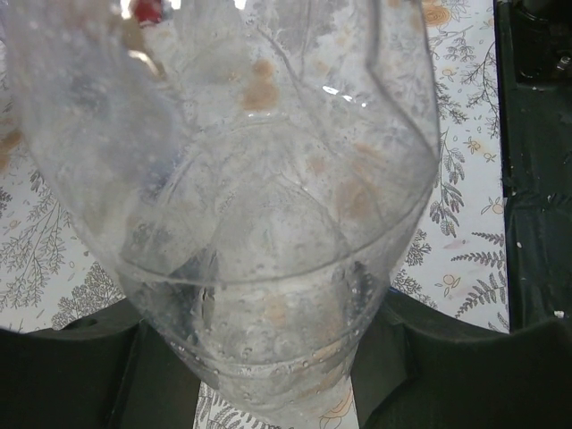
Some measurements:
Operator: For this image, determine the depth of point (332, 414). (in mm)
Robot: 221 mm.
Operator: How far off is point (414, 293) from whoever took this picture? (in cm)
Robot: 24.9 cm.
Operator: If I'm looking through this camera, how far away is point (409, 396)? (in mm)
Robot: 64 mm.
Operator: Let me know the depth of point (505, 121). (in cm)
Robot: 31.2 cm.
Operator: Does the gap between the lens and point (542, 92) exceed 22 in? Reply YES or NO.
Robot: NO.
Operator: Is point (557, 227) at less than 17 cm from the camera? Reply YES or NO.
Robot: NO.
